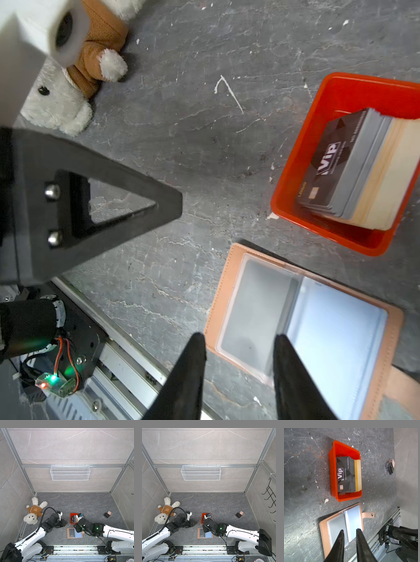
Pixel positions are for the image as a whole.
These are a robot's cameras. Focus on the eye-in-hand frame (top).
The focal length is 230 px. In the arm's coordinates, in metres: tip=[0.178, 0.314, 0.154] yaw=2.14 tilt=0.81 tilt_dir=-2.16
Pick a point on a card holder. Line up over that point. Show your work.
Card holder: pixel (394, 327)
Spot straight below the gripper: (295, 306)
Gap right in the picture ≈ 0.077 m
Gap up in the picture ≈ -0.013 m
Picture right, in the arm's axes = (cos(yaw), sin(yaw)) = (cos(2.14), sin(2.14)) = (-0.539, 0.842)
Picture up, in the arm's axes = (-sin(yaw), cos(yaw)) = (-0.842, -0.539)
Move = gap right × picture right + gap up × picture up = 0.077 × (-0.539, 0.842) + (-0.013) × (-0.842, -0.539) = (-0.031, 0.072) m
New position = tip + move = (0.178, 0.314) + (-0.031, 0.072) = (0.147, 0.386) m
Distance to move = √((-0.031)² + 0.072²) = 0.078 m
Lined up before the move (within 0.02 m)? 0.078 ≥ 0.02, so no
